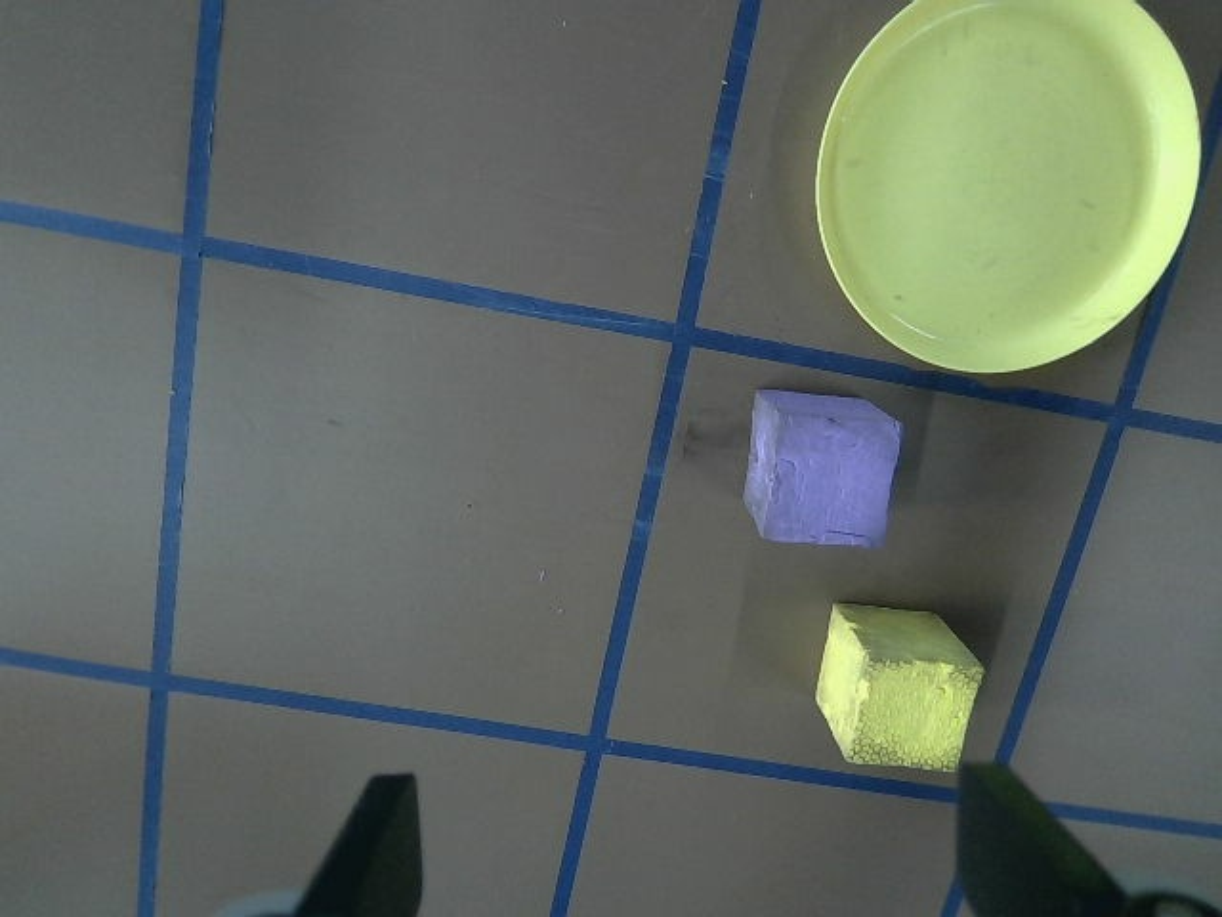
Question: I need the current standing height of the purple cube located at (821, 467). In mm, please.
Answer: 58

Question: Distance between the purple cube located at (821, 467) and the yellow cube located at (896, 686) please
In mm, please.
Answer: 120

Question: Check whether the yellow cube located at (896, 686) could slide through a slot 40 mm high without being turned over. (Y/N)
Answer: N

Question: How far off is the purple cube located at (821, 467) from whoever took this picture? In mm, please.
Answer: 406

